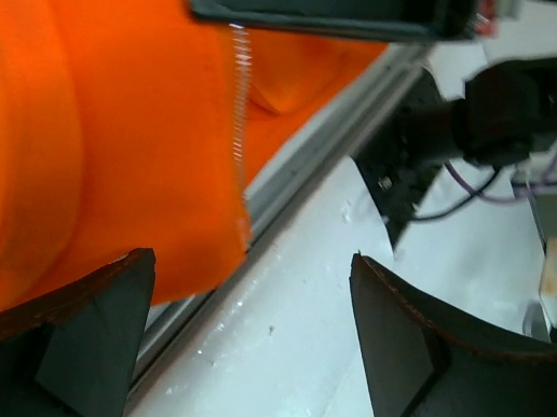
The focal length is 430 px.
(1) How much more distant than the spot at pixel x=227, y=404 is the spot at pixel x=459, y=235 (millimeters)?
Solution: 284 mm
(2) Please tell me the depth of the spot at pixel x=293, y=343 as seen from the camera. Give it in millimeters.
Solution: 325 mm
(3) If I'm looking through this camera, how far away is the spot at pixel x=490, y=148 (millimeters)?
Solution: 374 mm
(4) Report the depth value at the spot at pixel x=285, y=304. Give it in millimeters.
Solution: 322 mm
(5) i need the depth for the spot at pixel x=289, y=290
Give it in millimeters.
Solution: 326 mm
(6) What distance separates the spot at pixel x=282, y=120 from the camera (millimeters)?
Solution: 329 mm
